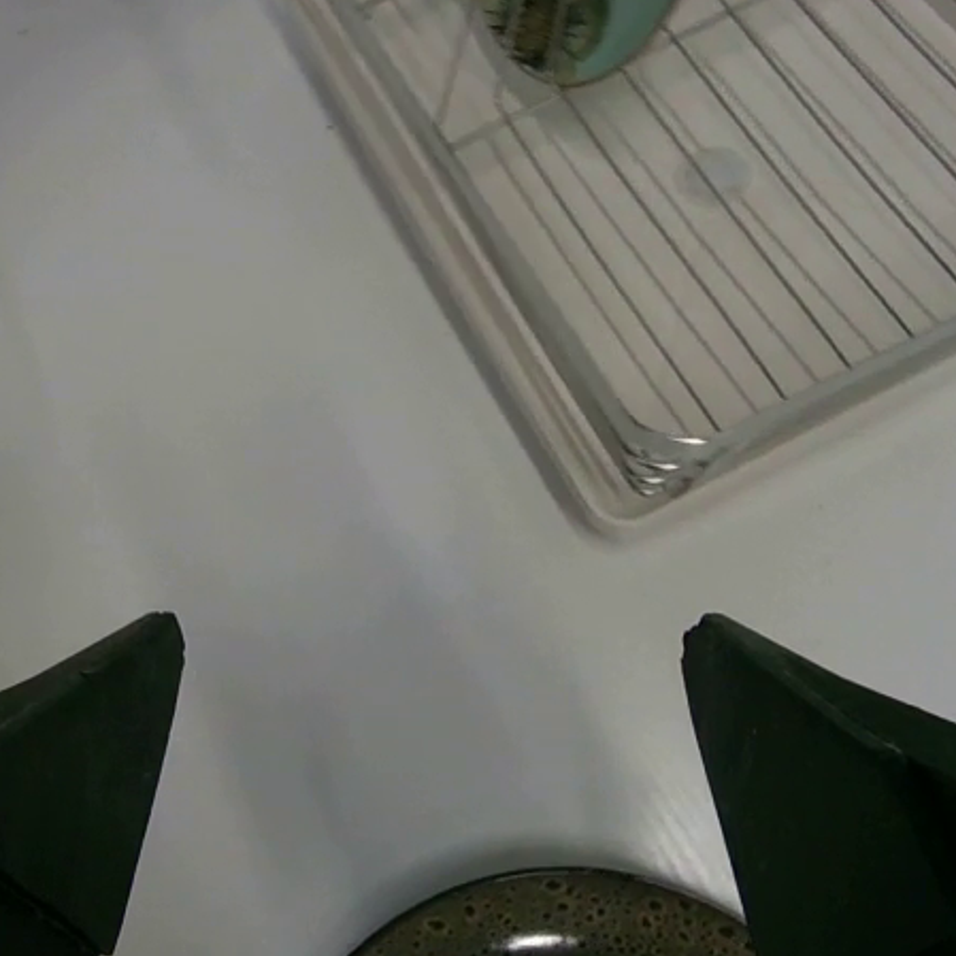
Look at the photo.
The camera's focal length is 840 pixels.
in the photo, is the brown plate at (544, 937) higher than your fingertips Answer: No.
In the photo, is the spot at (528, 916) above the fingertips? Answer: No.
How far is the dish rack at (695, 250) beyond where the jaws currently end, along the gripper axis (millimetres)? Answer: 276 mm or so.
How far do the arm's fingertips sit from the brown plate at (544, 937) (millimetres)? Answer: Around 219 mm, I'd say.
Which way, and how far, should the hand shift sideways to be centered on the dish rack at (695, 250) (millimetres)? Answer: Best guess: 124 mm to the right.
